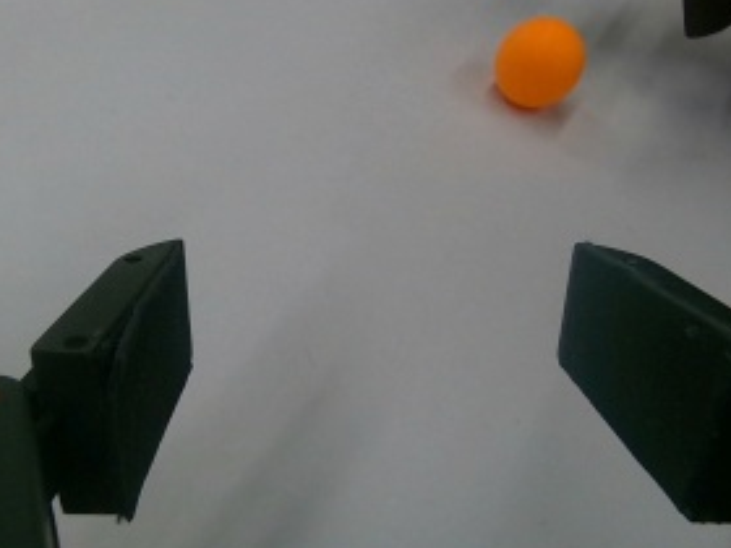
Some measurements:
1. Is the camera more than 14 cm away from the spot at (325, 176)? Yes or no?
yes
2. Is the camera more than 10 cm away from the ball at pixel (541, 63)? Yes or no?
yes
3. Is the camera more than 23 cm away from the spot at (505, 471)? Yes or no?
no
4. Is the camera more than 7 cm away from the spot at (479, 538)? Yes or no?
yes
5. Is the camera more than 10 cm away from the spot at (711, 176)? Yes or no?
yes
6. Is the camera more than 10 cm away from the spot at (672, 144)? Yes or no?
yes
